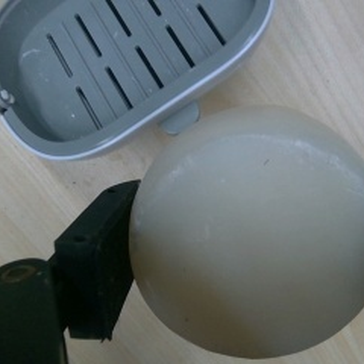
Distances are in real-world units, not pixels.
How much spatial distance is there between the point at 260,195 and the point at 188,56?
9.8 cm

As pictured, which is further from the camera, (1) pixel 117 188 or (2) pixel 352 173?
(1) pixel 117 188

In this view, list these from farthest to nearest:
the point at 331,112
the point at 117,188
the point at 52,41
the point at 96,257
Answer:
the point at 331,112
the point at 52,41
the point at 117,188
the point at 96,257

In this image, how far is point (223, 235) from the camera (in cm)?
7.5

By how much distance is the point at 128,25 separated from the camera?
0.15 m

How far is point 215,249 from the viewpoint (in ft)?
0.25

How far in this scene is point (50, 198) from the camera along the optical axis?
0.679 ft

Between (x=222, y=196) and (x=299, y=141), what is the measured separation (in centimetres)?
2.1

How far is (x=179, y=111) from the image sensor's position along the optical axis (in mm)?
141

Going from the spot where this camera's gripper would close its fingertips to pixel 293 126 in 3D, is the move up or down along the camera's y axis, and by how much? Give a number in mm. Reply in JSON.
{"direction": "up", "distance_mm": 19}

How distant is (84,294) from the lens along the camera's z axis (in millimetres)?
72

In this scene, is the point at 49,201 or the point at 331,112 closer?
the point at 331,112

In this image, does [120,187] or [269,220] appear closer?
[269,220]

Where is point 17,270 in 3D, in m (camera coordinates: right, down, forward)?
(-0.032, 0.018, 0.070)

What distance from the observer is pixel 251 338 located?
0.08 metres

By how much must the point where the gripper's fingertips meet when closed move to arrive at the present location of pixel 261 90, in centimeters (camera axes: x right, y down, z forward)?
(2.3, -5.9, 7.5)

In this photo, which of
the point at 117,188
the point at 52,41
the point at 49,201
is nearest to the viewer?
the point at 117,188

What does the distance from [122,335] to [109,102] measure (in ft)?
0.51

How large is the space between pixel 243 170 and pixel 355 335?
211 mm

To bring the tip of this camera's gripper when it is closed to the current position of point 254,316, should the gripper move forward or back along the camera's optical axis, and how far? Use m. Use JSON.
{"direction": "back", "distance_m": 0.031}

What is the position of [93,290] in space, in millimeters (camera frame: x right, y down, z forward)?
(-18, 22, 71)

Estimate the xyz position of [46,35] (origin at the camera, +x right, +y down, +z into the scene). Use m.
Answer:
(-0.063, -0.069, 0.163)

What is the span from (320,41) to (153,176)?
152 millimetres

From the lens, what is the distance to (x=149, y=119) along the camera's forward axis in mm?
131

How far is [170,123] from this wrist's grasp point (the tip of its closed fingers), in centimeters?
5.3

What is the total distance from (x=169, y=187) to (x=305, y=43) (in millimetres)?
149

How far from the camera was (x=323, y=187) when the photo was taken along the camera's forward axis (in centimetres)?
6.9
